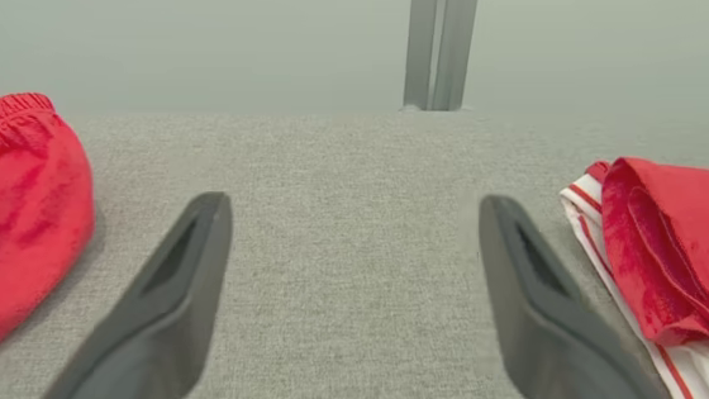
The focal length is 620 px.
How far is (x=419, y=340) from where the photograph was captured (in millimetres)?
267

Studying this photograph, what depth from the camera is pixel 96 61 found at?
2.462 feet

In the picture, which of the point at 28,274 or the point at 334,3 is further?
the point at 334,3

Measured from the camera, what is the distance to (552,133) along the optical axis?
1.473 feet

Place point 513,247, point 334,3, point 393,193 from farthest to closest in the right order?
point 334,3 → point 393,193 → point 513,247

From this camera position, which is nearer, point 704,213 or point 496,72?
point 704,213

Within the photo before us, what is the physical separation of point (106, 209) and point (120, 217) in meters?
0.01

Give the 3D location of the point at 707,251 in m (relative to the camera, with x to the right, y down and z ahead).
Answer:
(0.150, 0.022, 0.265)

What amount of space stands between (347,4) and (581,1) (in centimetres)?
28.5

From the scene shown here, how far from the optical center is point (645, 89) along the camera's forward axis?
32.35 inches

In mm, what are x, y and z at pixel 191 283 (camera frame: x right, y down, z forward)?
(-22, 11, 83)

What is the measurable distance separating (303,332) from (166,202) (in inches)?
5.08

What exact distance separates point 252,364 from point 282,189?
132 millimetres

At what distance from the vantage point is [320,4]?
0.74 m

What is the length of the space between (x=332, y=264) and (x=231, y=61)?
0.52 meters

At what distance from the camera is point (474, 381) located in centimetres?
25.1

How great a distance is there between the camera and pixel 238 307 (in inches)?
11.01

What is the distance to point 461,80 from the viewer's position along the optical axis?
795mm

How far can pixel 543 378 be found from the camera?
0.09 meters

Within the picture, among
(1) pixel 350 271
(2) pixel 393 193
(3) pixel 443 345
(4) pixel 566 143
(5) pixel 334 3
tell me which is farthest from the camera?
(5) pixel 334 3

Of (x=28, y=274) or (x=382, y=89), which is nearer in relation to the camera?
(x=28, y=274)

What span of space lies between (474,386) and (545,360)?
0.572 ft

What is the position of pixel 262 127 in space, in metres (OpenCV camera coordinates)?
(-0.067, -0.054, 0.451)
